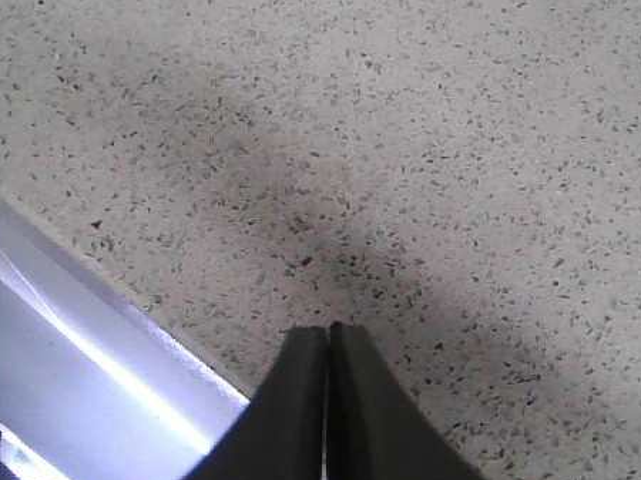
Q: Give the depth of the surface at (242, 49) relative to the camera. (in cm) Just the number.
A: 25.6
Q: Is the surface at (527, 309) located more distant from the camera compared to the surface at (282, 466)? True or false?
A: true
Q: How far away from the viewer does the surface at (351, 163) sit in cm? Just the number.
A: 24.2
